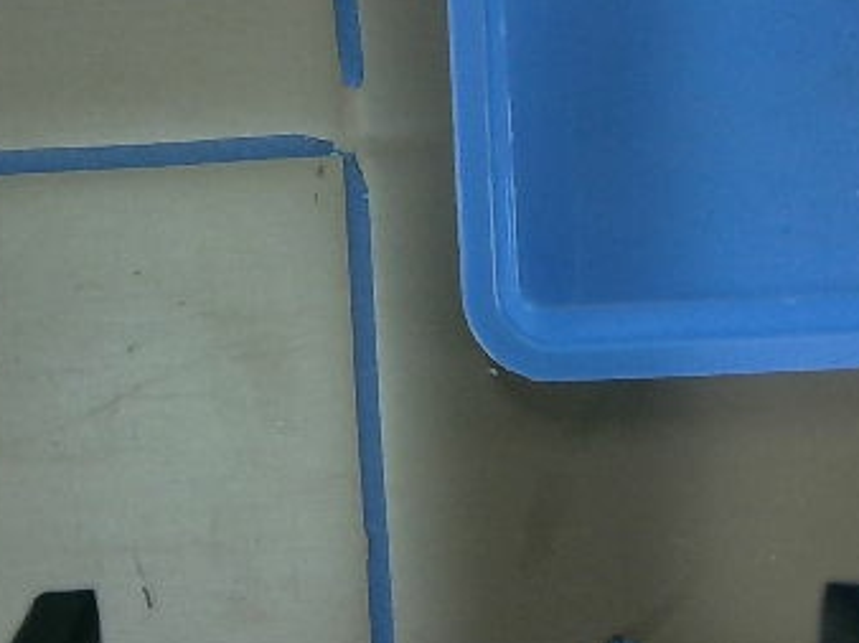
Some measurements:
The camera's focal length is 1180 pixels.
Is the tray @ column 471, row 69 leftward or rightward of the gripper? right
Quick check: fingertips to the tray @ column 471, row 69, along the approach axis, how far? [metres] around 0.314 metres
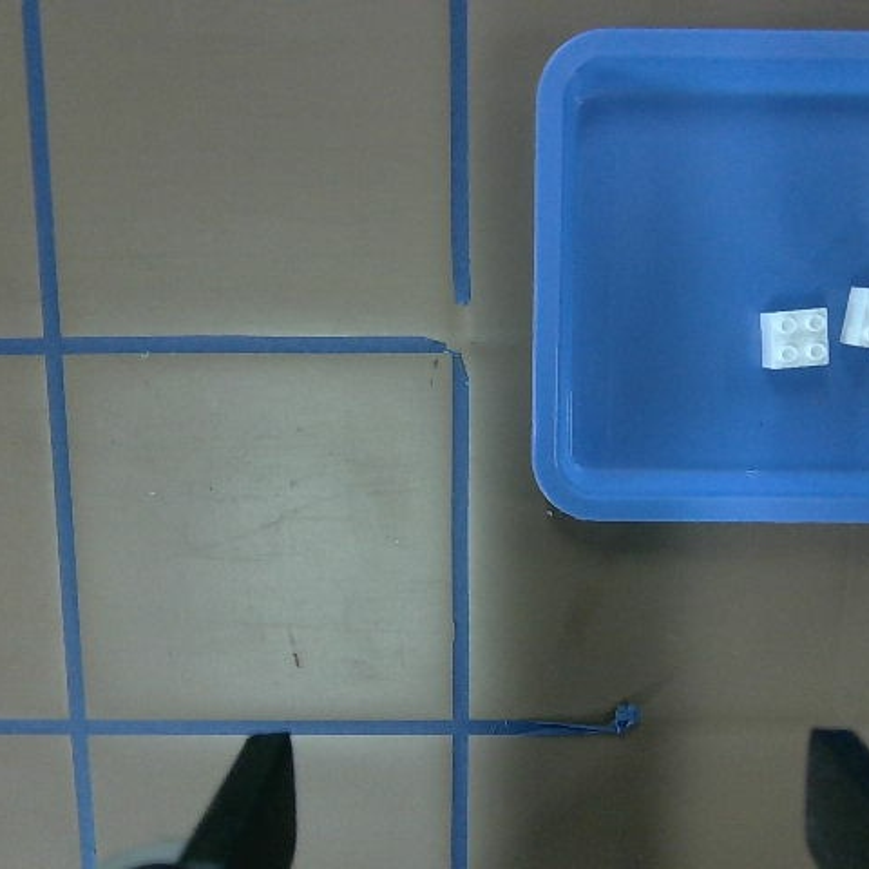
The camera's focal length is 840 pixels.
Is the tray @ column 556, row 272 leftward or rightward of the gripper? right
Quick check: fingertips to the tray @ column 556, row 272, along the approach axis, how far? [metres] around 0.311 metres
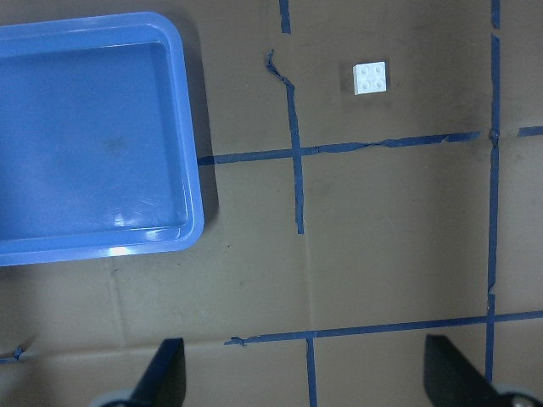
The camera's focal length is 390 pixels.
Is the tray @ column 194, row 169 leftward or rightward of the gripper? left
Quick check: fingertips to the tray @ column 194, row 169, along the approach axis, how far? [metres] around 0.298 metres
